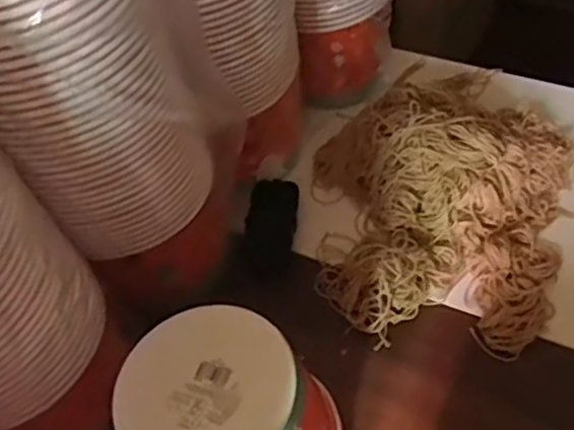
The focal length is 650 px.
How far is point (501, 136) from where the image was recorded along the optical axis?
681mm

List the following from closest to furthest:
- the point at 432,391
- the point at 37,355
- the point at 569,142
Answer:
the point at 37,355 → the point at 432,391 → the point at 569,142

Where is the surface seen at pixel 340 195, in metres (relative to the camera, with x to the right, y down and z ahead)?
(0.061, -0.022, 0.723)

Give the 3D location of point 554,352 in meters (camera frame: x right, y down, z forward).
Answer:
(0.248, 0.128, 0.581)

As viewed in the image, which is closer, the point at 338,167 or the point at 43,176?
the point at 43,176

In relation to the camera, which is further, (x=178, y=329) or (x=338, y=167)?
(x=338, y=167)

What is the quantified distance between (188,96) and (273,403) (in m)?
0.25

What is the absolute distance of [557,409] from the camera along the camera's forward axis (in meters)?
0.56

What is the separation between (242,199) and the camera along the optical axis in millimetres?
709

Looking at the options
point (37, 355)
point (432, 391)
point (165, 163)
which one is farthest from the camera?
point (432, 391)

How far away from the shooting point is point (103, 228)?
1.716ft

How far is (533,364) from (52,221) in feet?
1.41

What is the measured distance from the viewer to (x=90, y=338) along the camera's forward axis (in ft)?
1.67

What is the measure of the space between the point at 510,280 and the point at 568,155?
0.18m

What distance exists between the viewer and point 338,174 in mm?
723

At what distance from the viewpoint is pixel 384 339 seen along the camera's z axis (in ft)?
2.02

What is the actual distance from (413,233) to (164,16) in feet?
1.08

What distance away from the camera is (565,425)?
0.55 meters

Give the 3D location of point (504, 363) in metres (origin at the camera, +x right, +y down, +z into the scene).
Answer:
(0.202, 0.138, 0.584)

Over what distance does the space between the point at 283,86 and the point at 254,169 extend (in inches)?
4.10

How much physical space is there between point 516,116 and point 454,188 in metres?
0.15

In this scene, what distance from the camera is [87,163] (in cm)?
47.1

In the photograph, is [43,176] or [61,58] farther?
[43,176]
